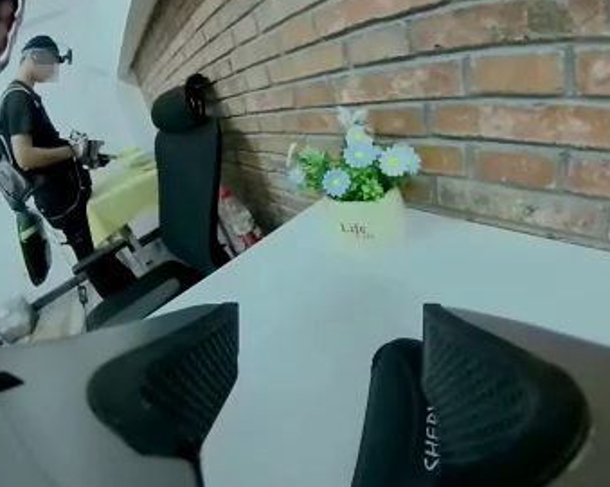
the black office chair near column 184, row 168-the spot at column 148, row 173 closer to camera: black office chair near column 184, row 168
